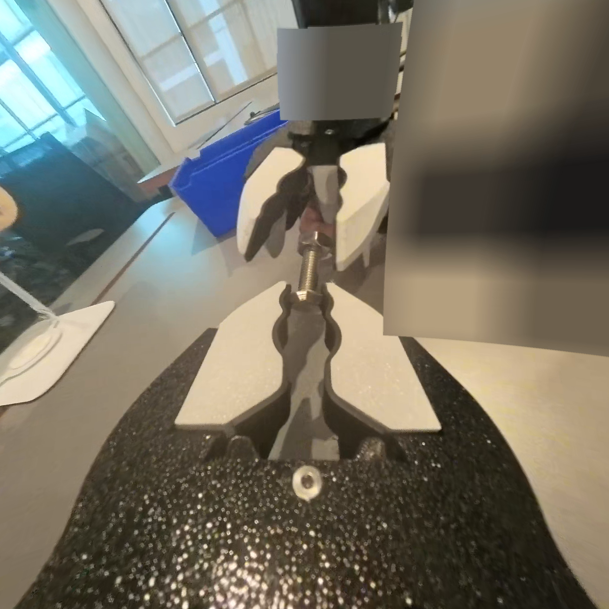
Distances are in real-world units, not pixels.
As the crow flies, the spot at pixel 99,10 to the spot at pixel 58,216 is 148.7 in.
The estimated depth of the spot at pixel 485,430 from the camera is 2.5 in.
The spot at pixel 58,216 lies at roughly 39.1 in from the camera.
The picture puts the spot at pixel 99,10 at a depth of 113.6 in.
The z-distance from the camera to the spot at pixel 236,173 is 15.2 in.
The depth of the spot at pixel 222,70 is 127.6 in.
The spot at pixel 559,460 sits 4.7 in from the camera.
